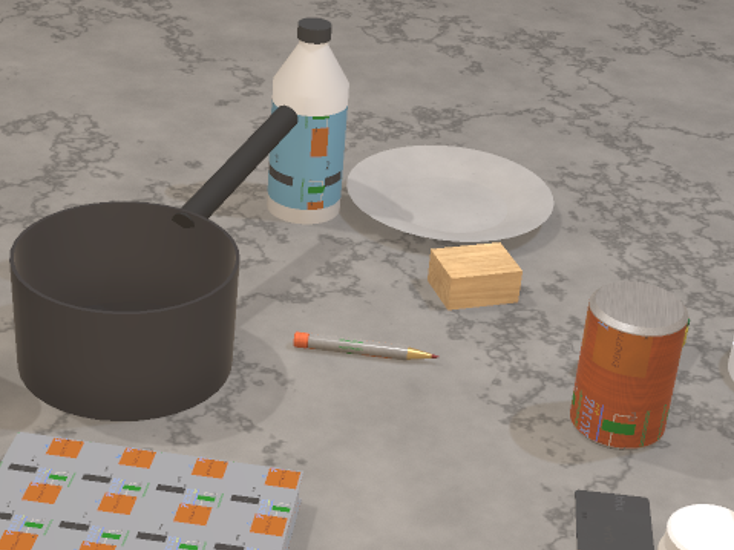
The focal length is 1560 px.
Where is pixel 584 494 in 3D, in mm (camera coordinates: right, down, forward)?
(157, 158, 1123)

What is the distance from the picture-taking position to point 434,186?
152.2 centimetres

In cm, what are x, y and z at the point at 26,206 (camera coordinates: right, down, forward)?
(-30.9, -6.3, 143.2)

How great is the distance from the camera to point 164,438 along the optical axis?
3.758ft

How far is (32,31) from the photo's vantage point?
1787 millimetres

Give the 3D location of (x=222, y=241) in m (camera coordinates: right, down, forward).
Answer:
(-0.112, -0.026, 1.226)

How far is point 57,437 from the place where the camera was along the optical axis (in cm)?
109.7

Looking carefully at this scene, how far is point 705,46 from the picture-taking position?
6.291 ft

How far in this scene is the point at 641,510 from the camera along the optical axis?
1.111 metres

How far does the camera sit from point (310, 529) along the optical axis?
3.508ft

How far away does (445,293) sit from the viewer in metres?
1.333

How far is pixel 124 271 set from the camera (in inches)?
50.47
